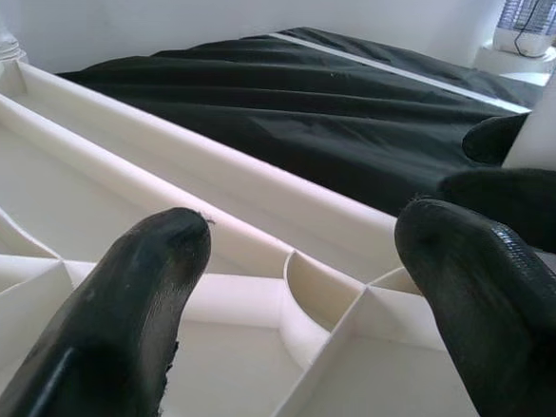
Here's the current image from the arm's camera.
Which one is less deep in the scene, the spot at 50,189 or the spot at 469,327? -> the spot at 469,327
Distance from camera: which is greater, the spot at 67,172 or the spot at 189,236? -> the spot at 67,172
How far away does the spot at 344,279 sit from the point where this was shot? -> 0.180 m
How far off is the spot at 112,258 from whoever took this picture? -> 0.069 m
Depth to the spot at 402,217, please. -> 0.099 m
